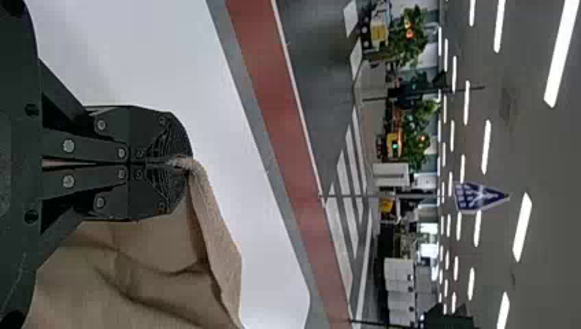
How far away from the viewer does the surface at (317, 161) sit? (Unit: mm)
about 3839mm
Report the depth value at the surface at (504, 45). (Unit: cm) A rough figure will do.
about 513cm
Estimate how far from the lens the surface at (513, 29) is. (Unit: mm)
about 4723mm
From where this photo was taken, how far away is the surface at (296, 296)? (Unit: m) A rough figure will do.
about 0.80m
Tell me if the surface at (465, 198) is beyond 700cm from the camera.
no
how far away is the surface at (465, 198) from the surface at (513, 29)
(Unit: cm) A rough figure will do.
about 347cm
